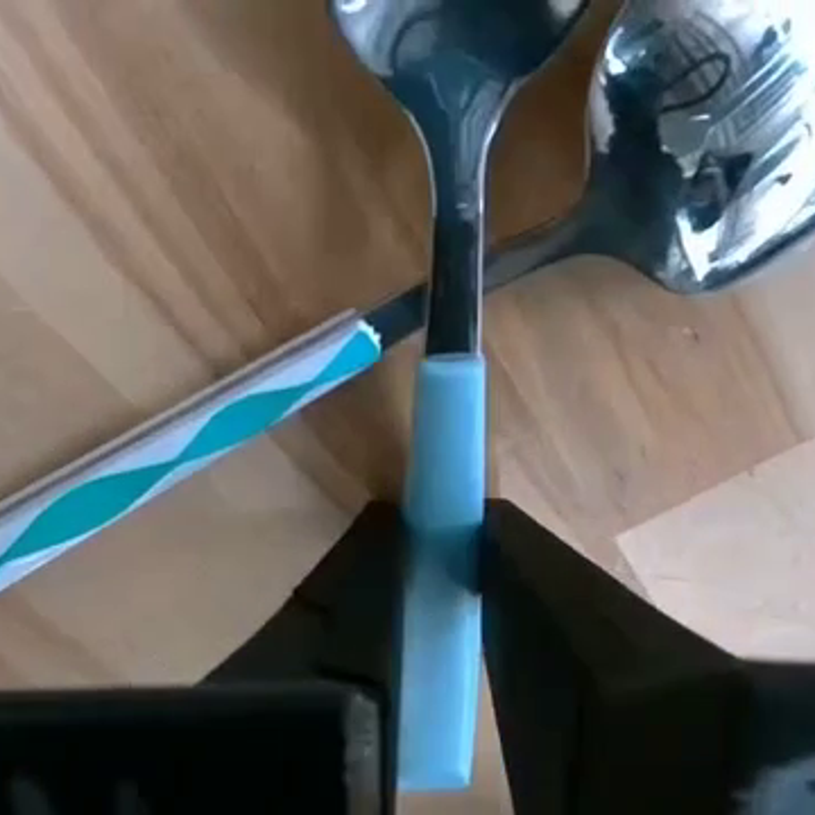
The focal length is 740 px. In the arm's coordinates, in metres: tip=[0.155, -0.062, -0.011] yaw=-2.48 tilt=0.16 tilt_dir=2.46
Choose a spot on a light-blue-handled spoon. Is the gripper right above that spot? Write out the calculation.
Light-blue-handled spoon: at (449, 270)
Spot straight below the gripper: (440, 533)
Gap right in the image ≈ -0.001 m
Gap up in the image ≈ 0.041 m
Image right, in the arm's axes = (cos(yaw), sin(yaw)) = (cos(-2.48), sin(-2.48)) = (-0.789, -0.614)
Image up, in the arm's axes = (-sin(yaw), cos(yaw)) = (0.614, -0.789)
Move = gap right × image right + gap up × image up = -0.001 × (-0.789, -0.614) + 0.041 × (0.614, -0.789) = (0.026, -0.032) m
Target = tip + move = (0.155, -0.062) + (0.026, -0.032) = (0.181, -0.094) m
Length of the move = √(0.026² + (-0.032)²) = 0.041 m
Lined up (within 0.02 m)? 0.041 ≥ 0.02, so no
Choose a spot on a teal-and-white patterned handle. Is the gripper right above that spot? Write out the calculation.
Teal-and-white patterned handle: at (84, 533)
Spot straight below the gripper: (440, 533)
Gap right in the image ≈ -0.053 m
Gap up in the image ≈ -0.001 m
Image right, in the arm's axes = (cos(yaw), sin(yaw)) = (cos(-2.48), sin(-2.48)) = (-0.789, -0.614)
Image up, in the arm's axes = (-sin(yaw), cos(yaw)) = (0.614, -0.789)
Move = gap right × image right + gap up × image up = -0.053 × (-0.789, -0.614) + (-0.001) × (0.614, -0.789) = (0.041, 0.033) m
Target = tip + move = (0.155, -0.062) + (0.041, 0.033) = (0.196, -0.029) m
Length of the move = √(0.041² + 0.033²) = 0.053 m
Lined up (within 0.02 m)? 0.053 ≥ 0.02, so no
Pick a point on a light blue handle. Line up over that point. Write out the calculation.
Light blue handle: at (449, 442)
Spot straight below the gripper: (440, 533)
Gap right in the image ≈ 0.000 m
Gap up in the image ≈ 0.021 m
Image right, in the arm's axes = (cos(yaw), sin(yaw)) = (cos(-2.48), sin(-2.48)) = (-0.789, -0.614)
Image up, in the arm's axes = (-sin(yaw), cos(yaw)) = (0.614, -0.789)
Move = gap right × image right + gap up × image up = 0.000 × (-0.789, -0.614) + 0.021 × (0.614, -0.789) = (0.013, -0.017) m
Target = tip + move = (0.155, -0.062) + (0.013, -0.017) = (0.168, -0.079) m
Length of the move = √(0.013² + (-0.017)²) = 0.021 m
Already lined up (within 0.02 m)? 0.021 ≥ 0.02, so no
